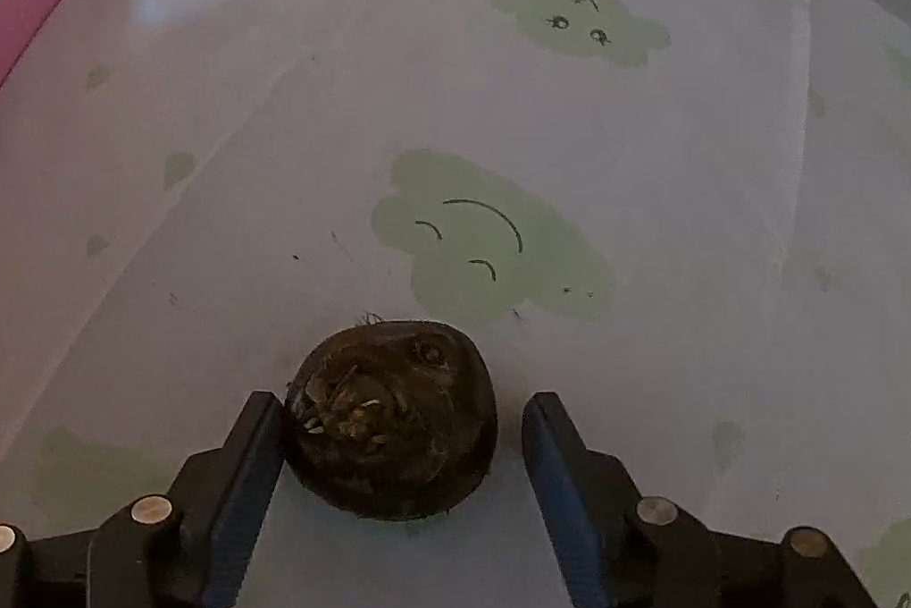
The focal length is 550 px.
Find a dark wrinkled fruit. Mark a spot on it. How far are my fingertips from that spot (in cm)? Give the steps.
Where the fingertips would meet: at (407, 408), depth ≈ 12.9 cm
Dark wrinkled fruit: at (387, 421), depth ≈ 10.1 cm
Forward = object depth - fingertip depth = 10.1 - 12.9 = -2.8 cm
Right of the fingertips ≈ -0.4 cm
Down from the fingertips ≈ -0.5 cm
Total distance = sqrt(forward^2 + right^2 + down^2) = sqrt((-2.8)^2 + (-0.4)^2 + (-0.5)^2) = 2.9 cm
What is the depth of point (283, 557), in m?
0.112
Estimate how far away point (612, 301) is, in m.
0.134
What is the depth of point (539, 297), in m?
0.136
